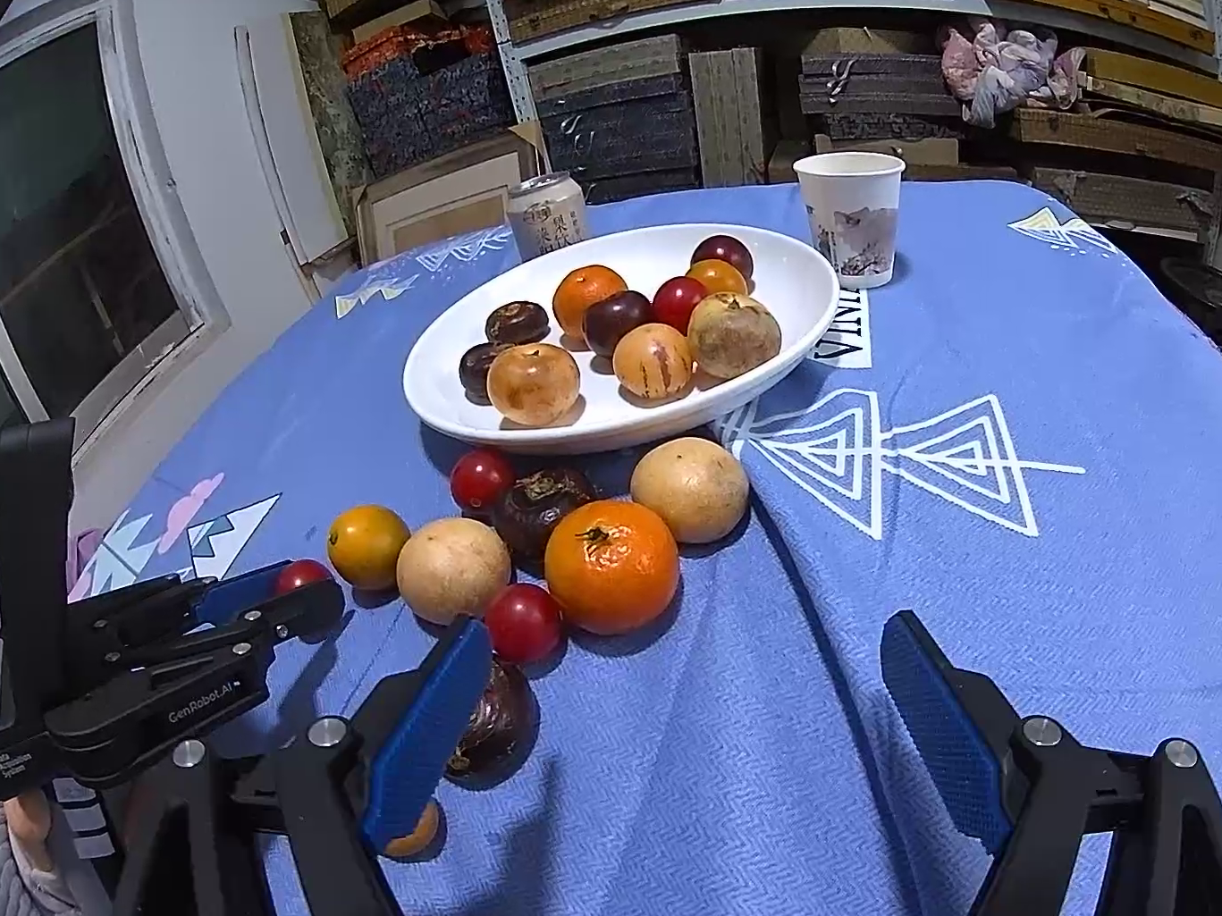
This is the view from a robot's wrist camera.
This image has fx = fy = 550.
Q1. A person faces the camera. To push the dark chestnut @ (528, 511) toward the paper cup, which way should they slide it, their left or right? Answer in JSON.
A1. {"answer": "left"}

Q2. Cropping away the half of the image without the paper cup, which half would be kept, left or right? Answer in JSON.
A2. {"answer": "right"}

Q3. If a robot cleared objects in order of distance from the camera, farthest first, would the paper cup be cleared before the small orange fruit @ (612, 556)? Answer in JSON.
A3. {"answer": "yes"}

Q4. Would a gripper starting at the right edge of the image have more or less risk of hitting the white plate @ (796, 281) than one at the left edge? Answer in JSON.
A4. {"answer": "more"}

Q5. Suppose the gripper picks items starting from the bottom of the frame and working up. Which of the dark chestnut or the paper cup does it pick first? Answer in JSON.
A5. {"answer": "the dark chestnut"}

